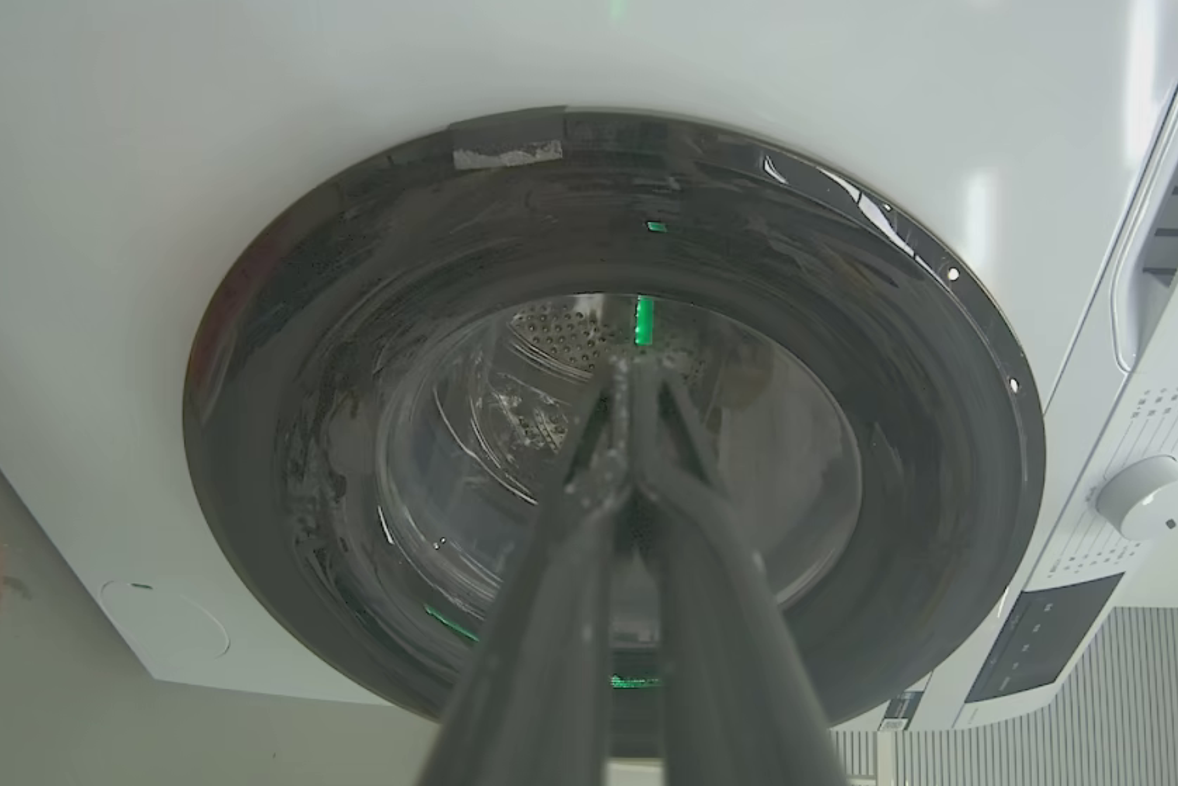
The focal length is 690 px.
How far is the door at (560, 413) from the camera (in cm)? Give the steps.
True span ≈ 46.0 cm
Endpoints: (183, 407), (1042, 422)
Apparent span = √((1042 - 183)² + (422 - 407)²) = 859 px
Distance = focal length × true span / apparent span = 690 × 46.0 / 859 = 36.9 cm
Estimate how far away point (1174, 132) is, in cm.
31.0
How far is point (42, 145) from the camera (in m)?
0.341
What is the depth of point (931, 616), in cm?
43.5
